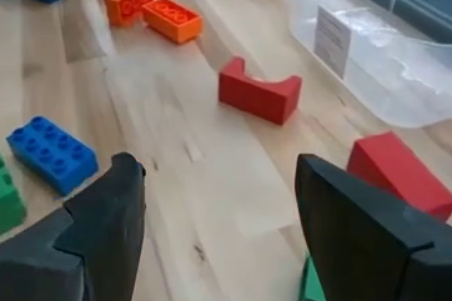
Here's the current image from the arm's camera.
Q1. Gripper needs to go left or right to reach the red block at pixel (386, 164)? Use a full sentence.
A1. Relative to the end effector, the red block at pixel (386, 164) falls on the right.

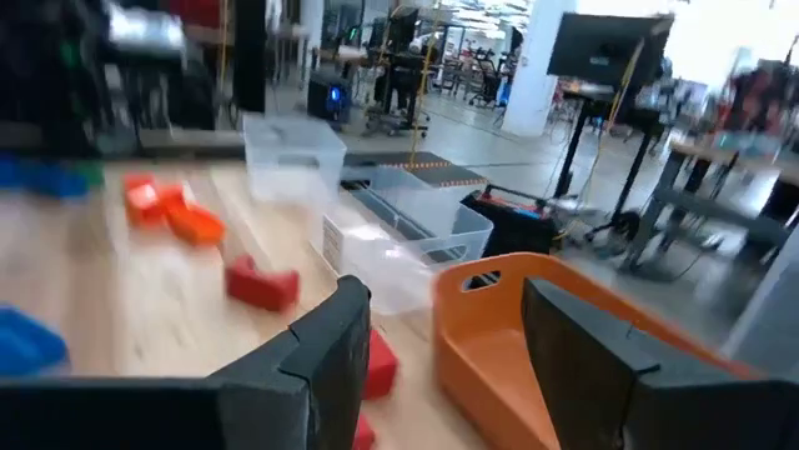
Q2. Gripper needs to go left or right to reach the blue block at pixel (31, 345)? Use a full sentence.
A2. Relative to the end effector, the blue block at pixel (31, 345) falls on the left.

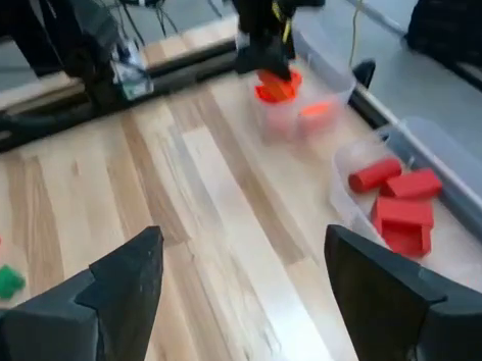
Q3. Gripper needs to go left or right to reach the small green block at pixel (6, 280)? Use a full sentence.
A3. Relative to the end effector, the small green block at pixel (6, 280) falls on the left.

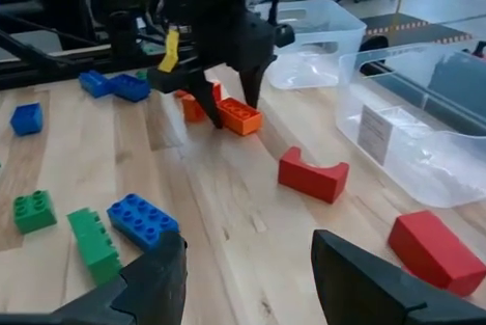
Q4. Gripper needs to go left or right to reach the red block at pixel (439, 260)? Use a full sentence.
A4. Relative to the end effector, the red block at pixel (439, 260) falls on the right.

